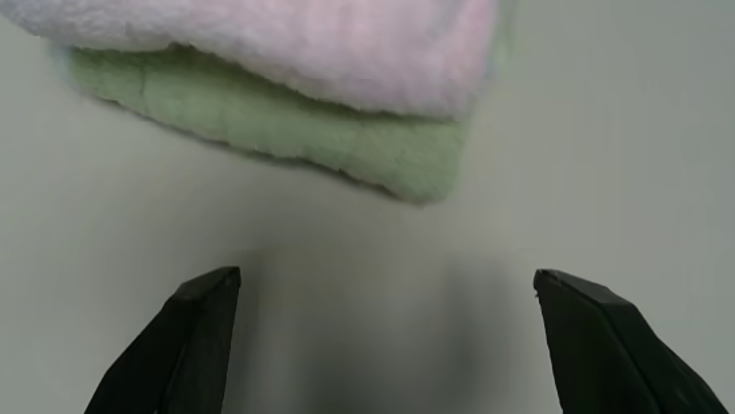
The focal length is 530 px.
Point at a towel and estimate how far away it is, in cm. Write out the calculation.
Pixel: (186, 88)
Opposite edges: (68, 62), (457, 167)
Span in pixels = sqrt((457 - 68)^2 + (167 - 62)^2) = 403 px
Real span ≈ 12.6 cm
Distance = focal length * real span / span in pixels = 530 * 12.6 / 403 = 16.6 cm
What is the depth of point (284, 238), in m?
0.179
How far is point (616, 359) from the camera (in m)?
0.086
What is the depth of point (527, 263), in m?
0.184
